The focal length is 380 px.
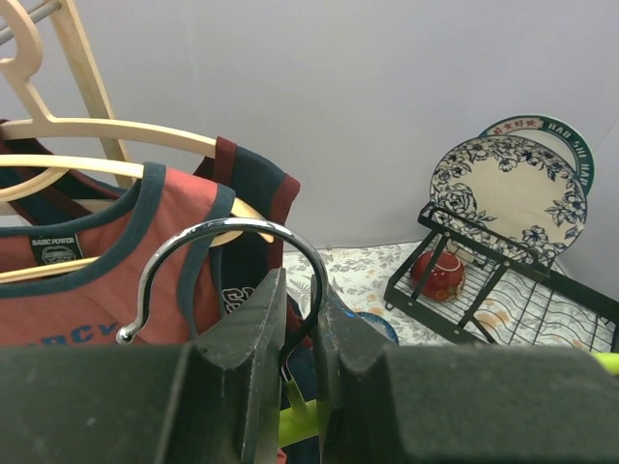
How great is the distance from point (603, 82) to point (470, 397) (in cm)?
90.9

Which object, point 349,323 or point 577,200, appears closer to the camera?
point 349,323

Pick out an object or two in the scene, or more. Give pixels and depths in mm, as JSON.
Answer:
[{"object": "dish rack", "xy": [503, 290], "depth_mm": 817}, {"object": "red bowl", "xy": [440, 275], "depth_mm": 750}]

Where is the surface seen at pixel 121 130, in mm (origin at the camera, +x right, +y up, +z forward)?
(-159, 93, 332)

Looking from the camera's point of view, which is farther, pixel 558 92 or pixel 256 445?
pixel 558 92

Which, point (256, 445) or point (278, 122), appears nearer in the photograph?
point (256, 445)

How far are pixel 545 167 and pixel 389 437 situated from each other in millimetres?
580

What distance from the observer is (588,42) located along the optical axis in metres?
0.639

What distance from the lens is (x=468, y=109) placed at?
0.706 meters

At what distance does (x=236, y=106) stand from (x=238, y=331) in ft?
2.029

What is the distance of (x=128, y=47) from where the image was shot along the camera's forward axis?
1.833 feet

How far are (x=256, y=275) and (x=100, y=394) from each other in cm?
40.3

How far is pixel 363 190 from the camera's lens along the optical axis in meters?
0.815

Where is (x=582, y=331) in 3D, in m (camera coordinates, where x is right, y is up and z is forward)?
(0.565, -0.192, 0.754)

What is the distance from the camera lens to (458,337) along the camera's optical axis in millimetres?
696

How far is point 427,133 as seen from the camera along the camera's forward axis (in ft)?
2.403

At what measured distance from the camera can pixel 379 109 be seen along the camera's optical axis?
68.4 centimetres

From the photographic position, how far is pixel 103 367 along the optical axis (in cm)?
3.2
